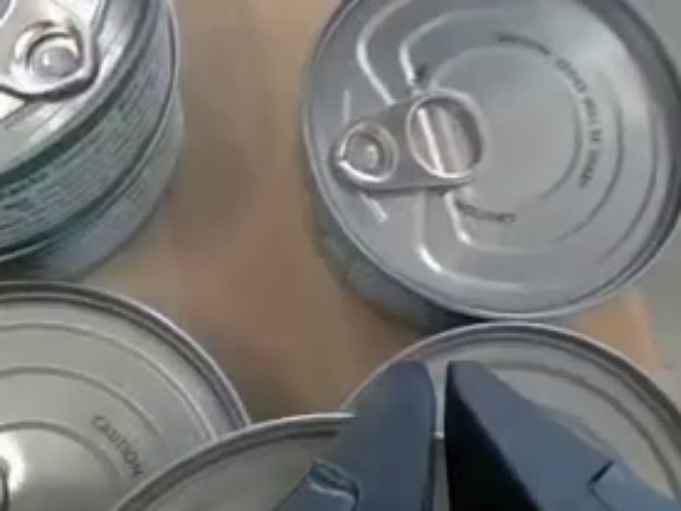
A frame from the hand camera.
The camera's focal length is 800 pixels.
depth gap pixel (107, 129) vs pixel (526, 423) (millimetres) = 50
pixel (166, 398) distance to camera (millimetres) = 149
deeper of pixel (99, 149) and pixel (465, 30) = pixel (465, 30)
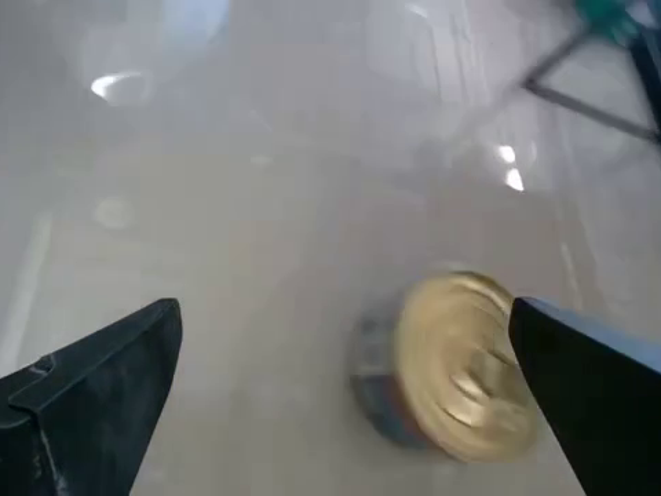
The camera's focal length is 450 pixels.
pixel (277, 130) distance to camera (millimetres) = 249
deeper of pixel (554, 212) and pixel (201, 292) = pixel (554, 212)
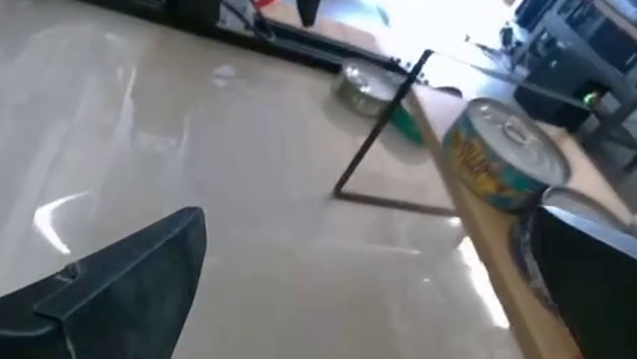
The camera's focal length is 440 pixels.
pixel (502, 205) distance to camera (millimetres) = 283
deeper of pixel (330, 331) and pixel (408, 235) = pixel (408, 235)
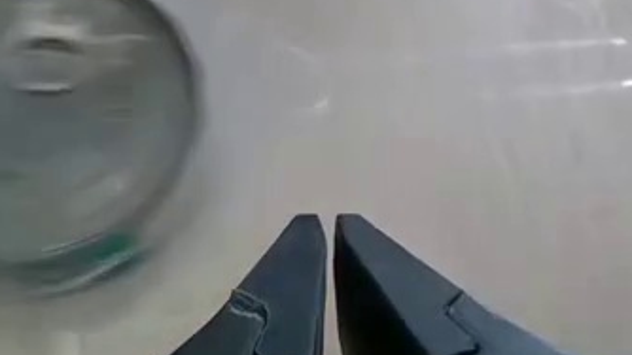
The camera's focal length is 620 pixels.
pixel (282, 253) distance to camera (millimetres) = 87
deeper of pixel (398, 272) and pixel (583, 97) = pixel (583, 97)
